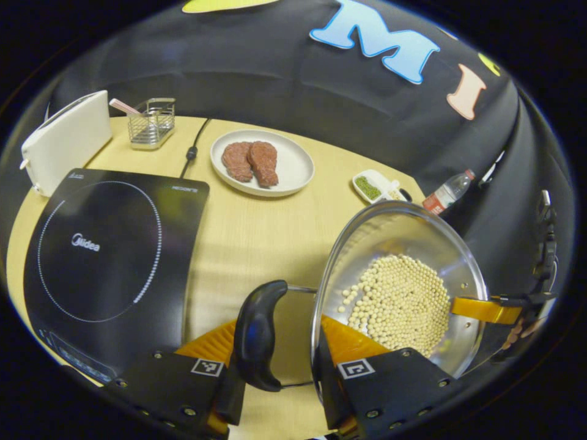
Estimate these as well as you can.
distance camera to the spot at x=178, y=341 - 12.3cm
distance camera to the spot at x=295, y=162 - 42.0cm
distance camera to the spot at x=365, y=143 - 54.8cm
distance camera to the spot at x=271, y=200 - 34.0cm
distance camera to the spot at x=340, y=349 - 8.3cm
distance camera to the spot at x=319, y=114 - 45.8cm
